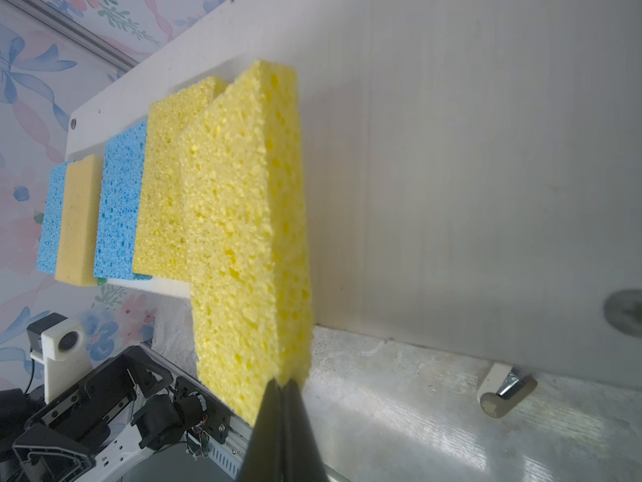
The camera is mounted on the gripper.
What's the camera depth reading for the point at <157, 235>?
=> Its depth is about 6.9 inches.
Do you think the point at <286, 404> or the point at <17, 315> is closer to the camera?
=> It looks like the point at <286, 404> is nearer.
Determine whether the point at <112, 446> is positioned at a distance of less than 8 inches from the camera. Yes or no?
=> no
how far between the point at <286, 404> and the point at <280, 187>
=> The distance is about 2.5 inches.
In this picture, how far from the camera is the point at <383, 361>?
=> 17.9 inches.
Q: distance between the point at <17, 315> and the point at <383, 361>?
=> Roughly 30.4 inches.
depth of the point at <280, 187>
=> Roughly 3.6 inches.
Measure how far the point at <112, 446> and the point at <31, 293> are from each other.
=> Looks like 14.6 inches.
